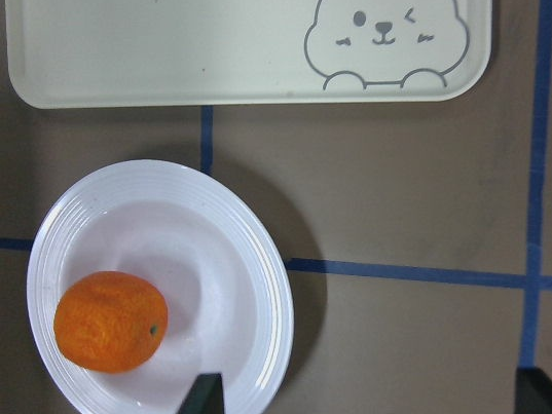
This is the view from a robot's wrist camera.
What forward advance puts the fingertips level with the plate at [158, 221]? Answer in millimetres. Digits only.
211
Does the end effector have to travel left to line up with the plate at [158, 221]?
Yep.
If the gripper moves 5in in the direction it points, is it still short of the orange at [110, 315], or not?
Yep.
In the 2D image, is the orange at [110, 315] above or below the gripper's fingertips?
Above.
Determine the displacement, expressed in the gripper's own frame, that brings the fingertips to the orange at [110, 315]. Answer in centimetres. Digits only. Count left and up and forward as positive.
16.6, -3.6, 17.0
